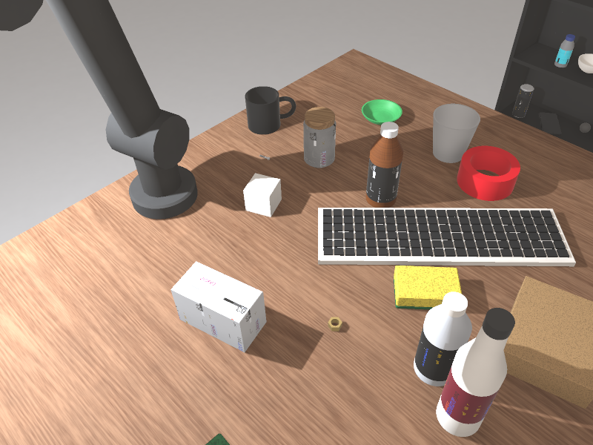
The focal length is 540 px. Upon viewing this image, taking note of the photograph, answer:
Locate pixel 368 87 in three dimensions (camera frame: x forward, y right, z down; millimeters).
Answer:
(1318, 175, -329)

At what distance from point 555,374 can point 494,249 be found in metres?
0.253

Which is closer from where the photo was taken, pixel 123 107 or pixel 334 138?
pixel 123 107

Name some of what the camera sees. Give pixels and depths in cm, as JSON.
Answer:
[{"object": "bottle", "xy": [442, 339], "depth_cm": 68.9}, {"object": "keyboard", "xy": [442, 236], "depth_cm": 94.8}, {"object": "box", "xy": [220, 305], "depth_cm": 77.7}, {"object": "mug", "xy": [265, 113], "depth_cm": 115.6}]

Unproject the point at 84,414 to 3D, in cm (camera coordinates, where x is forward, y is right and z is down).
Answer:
(75.1, -29.5, 26.8)

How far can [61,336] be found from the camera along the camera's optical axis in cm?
84.1

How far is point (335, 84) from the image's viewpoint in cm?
133.1

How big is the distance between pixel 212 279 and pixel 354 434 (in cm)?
30.0

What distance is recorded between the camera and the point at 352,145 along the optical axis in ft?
3.805

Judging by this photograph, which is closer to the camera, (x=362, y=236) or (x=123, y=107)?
(x=123, y=107)

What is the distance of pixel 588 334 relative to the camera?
2.513 ft

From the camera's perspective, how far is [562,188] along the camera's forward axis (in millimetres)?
1050

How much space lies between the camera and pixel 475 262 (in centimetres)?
91.2

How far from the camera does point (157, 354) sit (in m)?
0.815

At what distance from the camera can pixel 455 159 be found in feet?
3.619

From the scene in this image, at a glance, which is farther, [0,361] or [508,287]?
[508,287]

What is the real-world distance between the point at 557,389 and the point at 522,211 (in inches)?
13.82

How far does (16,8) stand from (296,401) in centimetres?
58.0
